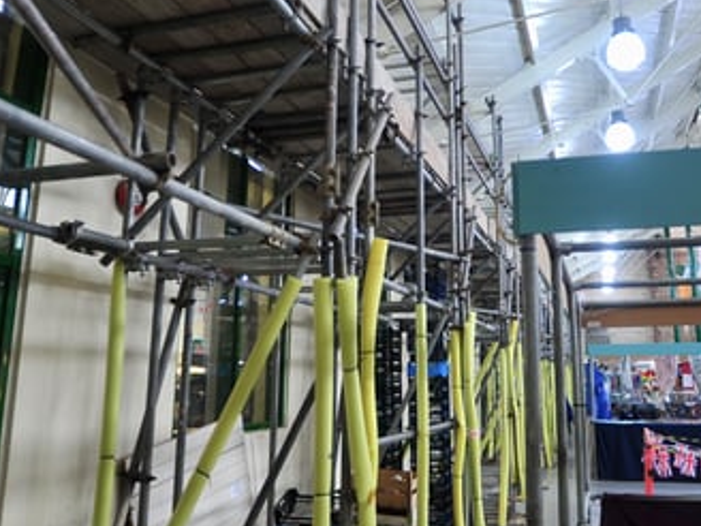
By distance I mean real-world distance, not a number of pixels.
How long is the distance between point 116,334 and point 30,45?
1.72m

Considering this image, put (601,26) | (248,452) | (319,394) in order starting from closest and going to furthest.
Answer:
(319,394)
(248,452)
(601,26)

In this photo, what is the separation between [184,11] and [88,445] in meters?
2.59

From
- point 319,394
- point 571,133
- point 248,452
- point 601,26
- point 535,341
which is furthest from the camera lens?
point 571,133

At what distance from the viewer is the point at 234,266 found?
405 cm

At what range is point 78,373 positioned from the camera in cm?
426

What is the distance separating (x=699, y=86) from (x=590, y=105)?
454 cm

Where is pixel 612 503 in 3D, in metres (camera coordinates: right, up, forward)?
(2.21, -2.00, 5.86)

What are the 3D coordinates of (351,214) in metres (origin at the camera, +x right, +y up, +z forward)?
(0.01, 0.26, 3.62)

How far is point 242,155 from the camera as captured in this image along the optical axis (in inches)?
233

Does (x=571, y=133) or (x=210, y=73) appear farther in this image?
(x=571, y=133)

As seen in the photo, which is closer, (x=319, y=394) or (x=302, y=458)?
(x=319, y=394)

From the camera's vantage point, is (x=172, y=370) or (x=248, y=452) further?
(x=248, y=452)

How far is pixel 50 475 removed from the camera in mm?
4053

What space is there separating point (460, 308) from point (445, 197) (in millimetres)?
1337

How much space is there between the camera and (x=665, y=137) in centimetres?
2179

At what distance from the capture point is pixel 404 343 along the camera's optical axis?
28.9 feet

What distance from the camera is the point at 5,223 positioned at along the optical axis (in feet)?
9.90

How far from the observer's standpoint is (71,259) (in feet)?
13.8

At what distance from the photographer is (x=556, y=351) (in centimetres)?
326

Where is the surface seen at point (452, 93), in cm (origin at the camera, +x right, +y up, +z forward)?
(107, 178, 704)

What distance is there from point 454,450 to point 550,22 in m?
7.63

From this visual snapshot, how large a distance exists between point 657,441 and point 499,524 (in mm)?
5989
